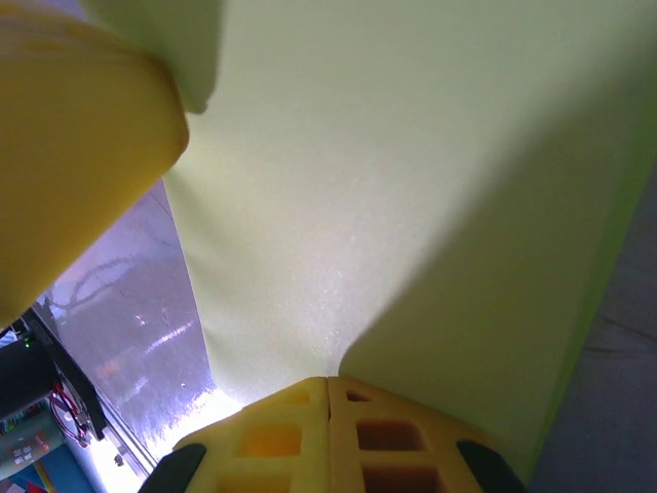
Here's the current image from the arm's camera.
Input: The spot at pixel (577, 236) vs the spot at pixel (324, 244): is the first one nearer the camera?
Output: yes
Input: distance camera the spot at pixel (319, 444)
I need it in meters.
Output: 0.063 m
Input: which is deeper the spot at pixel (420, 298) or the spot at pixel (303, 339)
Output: the spot at pixel (303, 339)
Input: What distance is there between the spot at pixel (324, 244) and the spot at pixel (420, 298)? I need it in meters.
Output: 0.021 m
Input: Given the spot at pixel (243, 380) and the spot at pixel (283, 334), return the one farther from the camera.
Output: the spot at pixel (243, 380)
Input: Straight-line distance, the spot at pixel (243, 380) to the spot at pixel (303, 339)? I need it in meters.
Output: 0.041 m
